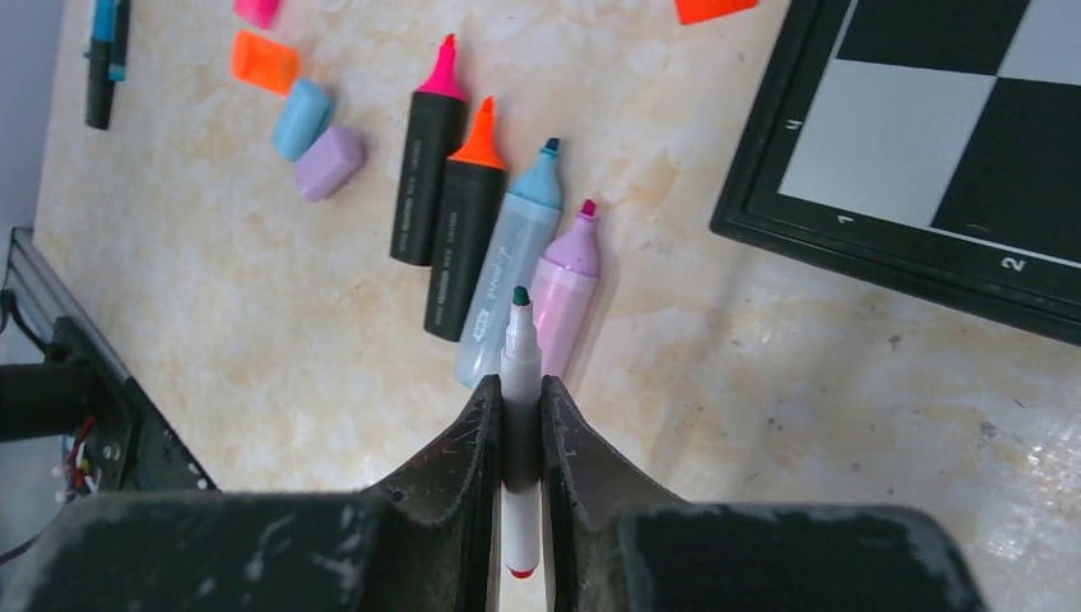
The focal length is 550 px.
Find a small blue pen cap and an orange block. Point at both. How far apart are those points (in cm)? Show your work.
Small blue pen cap: pixel (302, 124), depth ≈ 28.6 cm
Orange block: pixel (264, 60), depth ≈ 29.9 cm
Difference in the image plane ≈ 4.8 cm
Depth difference = 29.9 - 28.6 = 1.3 cm
Total distance = √(difference in the image plane² + depth difference²) = √(4.8² + 1.3²) = 5.0 cm
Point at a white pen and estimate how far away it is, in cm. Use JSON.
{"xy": [519, 360], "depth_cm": 12.0}
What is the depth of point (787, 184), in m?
0.15
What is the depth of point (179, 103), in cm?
40.1
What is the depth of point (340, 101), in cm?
29.1
